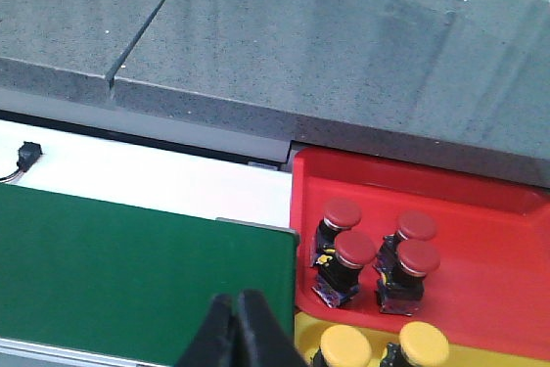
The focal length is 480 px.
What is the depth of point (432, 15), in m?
0.84
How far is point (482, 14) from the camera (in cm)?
87.8
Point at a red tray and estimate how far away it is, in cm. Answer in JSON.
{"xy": [487, 293], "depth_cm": 50.7}
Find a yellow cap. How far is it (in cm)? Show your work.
Position in the image: (346, 349)
Endpoints: (324, 357), (366, 340)
Span in the image = √((366 - 324)² + (357 - 340)²) = 45 px
Actual span ≈ 3.5 cm
Distance = focal length × actual span / span in the image = 480 × 3.5 / 45 = 37.3 cm
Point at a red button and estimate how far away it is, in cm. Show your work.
Position in the image: (418, 225)
Endpoints: (397, 222), (436, 227)
Span in the image = √((436 - 397)² + (227 - 222)²) = 39 px
Actual span ≈ 3.6 cm
Distance = focal length × actual span / span in the image = 480 × 3.6 / 39 = 44.3 cm
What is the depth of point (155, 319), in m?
0.36
